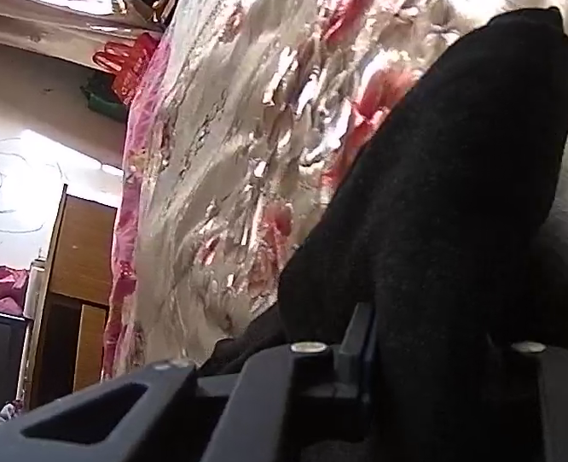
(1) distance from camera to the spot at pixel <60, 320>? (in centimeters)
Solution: Around 168 centimeters
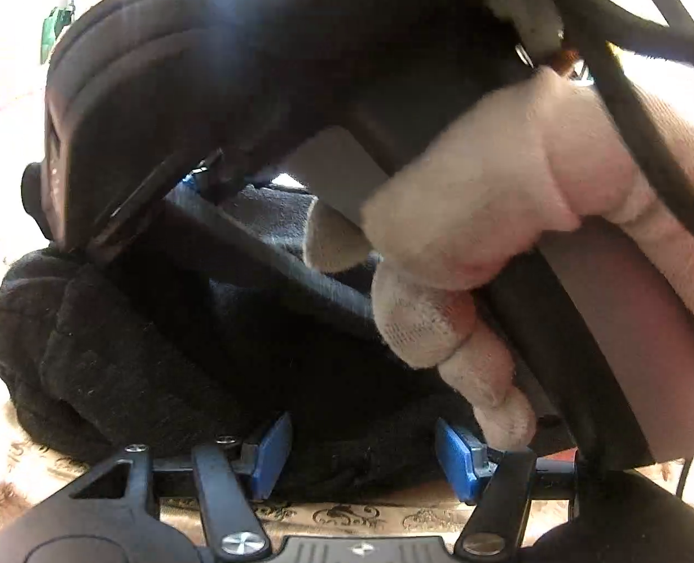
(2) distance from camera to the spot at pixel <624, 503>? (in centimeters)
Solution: Around 6 centimeters
